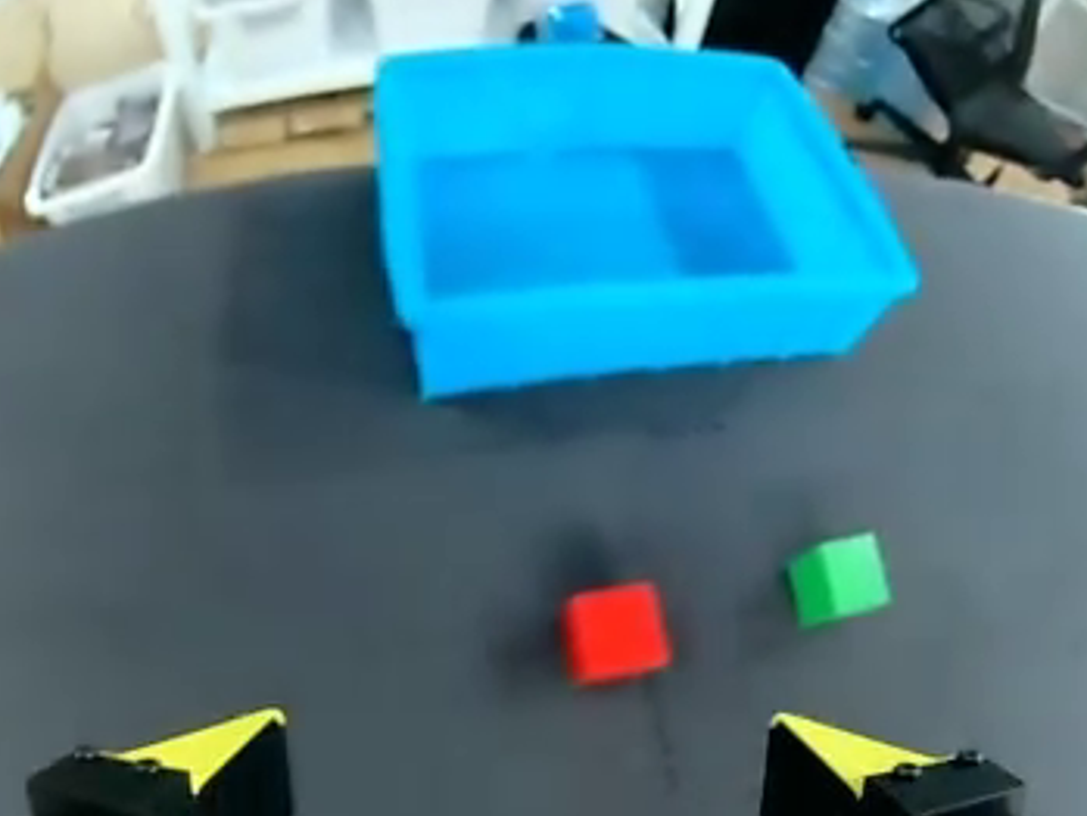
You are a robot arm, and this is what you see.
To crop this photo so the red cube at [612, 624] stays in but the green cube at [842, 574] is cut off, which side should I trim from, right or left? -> right
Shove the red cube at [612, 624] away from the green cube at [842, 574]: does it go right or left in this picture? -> left
